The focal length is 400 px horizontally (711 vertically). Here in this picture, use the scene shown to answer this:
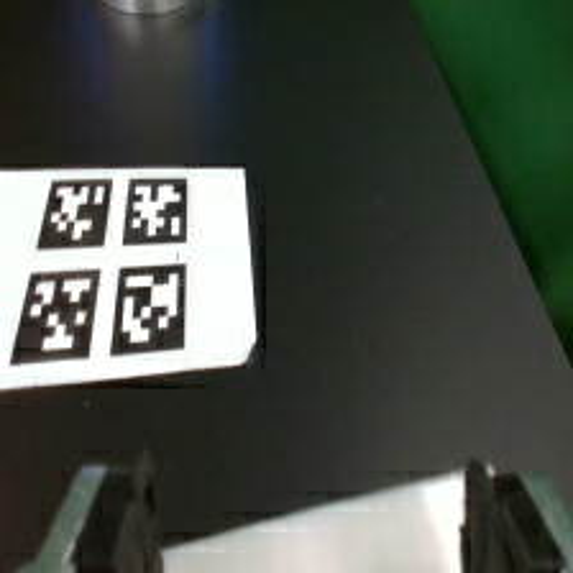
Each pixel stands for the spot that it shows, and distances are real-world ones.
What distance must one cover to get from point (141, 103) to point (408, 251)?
26.2cm

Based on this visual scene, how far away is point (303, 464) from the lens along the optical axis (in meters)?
0.251

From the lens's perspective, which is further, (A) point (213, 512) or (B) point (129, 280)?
(B) point (129, 280)

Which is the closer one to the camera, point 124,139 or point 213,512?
point 213,512

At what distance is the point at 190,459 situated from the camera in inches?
9.63

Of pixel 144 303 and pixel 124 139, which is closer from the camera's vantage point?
pixel 144 303

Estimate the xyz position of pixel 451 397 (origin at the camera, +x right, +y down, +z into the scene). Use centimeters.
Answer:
(11.3, 4.6, 28.5)

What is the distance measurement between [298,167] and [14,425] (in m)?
0.245

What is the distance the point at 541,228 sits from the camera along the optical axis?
729mm

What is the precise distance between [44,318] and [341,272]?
215mm

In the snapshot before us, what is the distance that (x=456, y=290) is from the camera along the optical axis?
1.088ft

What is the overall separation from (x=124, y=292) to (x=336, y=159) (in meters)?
0.204

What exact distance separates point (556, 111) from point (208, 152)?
60.2 cm

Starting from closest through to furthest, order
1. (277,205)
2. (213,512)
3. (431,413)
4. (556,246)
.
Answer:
1. (213,512)
2. (431,413)
3. (277,205)
4. (556,246)

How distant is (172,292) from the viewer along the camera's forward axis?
0.296 metres

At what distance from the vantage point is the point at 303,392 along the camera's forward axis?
0.273 meters

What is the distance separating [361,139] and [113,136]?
0.236 metres

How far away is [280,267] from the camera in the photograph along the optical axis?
1.049ft

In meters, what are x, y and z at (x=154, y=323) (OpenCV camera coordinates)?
(-0.095, 0.016, 0.283)

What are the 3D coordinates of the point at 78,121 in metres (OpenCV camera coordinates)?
(-0.194, -0.083, 0.371)

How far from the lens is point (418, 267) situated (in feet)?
1.107

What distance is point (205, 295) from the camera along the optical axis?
0.981 feet

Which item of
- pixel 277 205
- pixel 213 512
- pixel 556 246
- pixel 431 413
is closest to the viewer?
pixel 213 512
